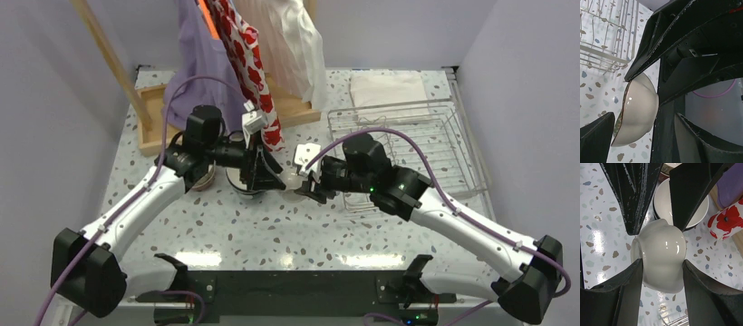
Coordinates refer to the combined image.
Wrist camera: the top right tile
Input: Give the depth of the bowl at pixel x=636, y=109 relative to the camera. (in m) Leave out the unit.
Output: 0.144
